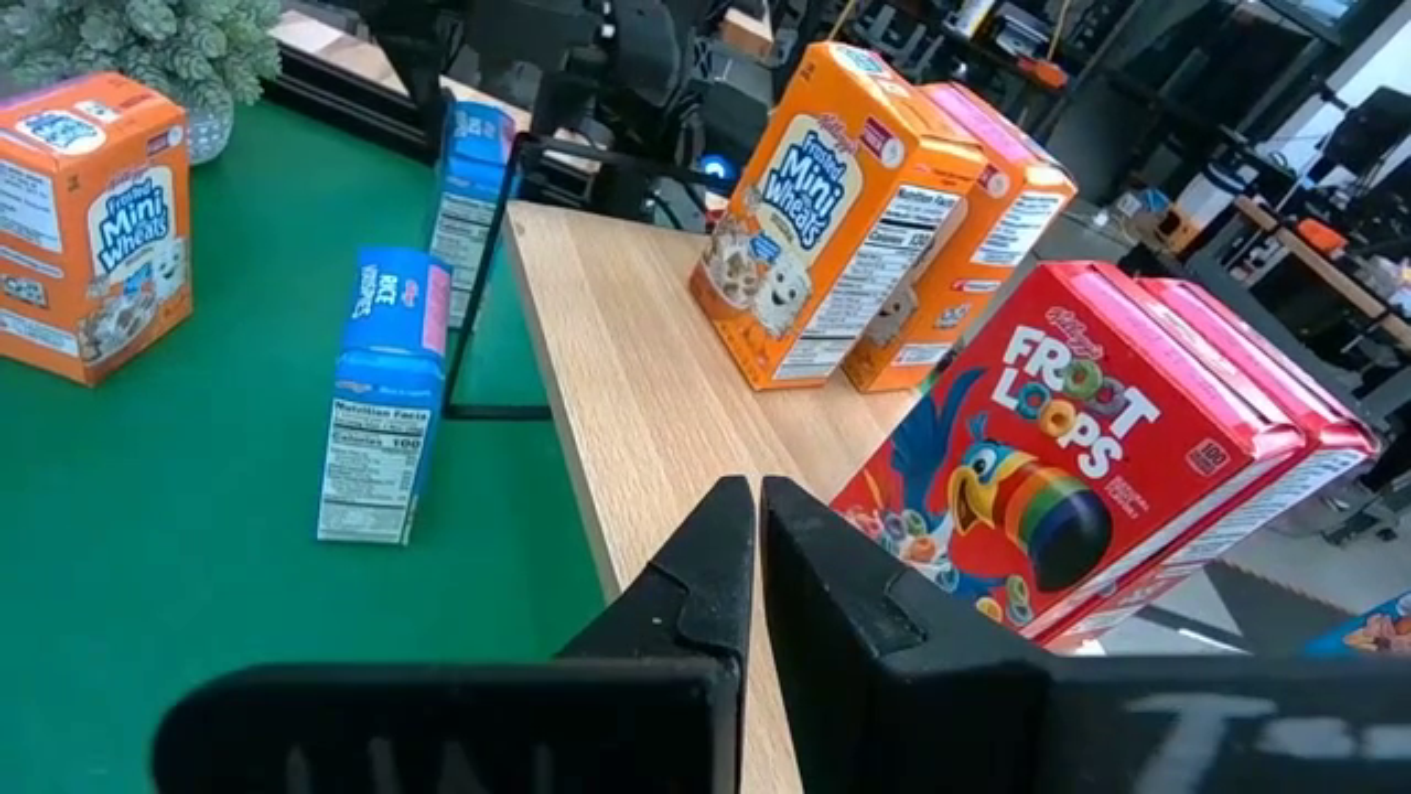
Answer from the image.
Range to the orange cereal box at <1021, 195>?
1) 430 mm
2) 670 mm
3) 177 mm
4) 275 mm
4
Distance of the blue cereal box at <389, 376> from the lens?
1) 451 mm
2) 270 mm
2
How far off is the red box at <1074, 444> from whoever took this picture?
1) 129 mm
2) 437 mm
3) 194 mm
4) 291 mm
3
Straight-line distance, the blue cereal box at <389, 376> to the red box at <1074, 444>?
1) 472 mm
2) 232 mm
2
What is the longest dimension of the blue cereal box at <389, 376>?
1) 136 mm
2) 89 mm
1
